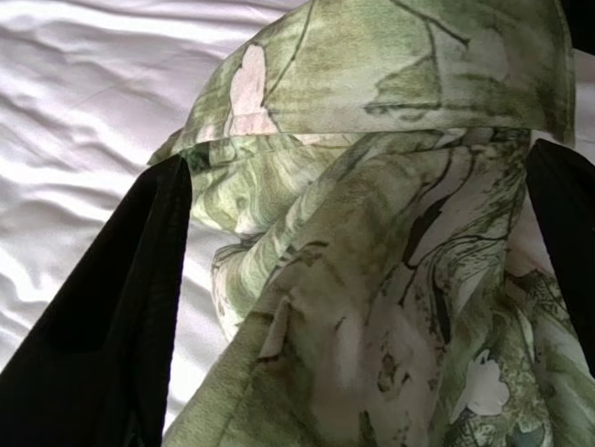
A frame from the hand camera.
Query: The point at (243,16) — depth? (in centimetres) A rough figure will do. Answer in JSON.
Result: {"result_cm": 56}
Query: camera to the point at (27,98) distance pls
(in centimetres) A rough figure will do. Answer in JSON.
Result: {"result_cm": 49}
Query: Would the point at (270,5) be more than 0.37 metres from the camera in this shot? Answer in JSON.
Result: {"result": true}
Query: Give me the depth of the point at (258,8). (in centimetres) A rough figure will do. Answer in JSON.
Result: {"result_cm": 57}
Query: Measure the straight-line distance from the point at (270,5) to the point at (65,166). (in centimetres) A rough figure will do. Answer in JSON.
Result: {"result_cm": 25}
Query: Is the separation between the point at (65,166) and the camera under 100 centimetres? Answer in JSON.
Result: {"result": true}
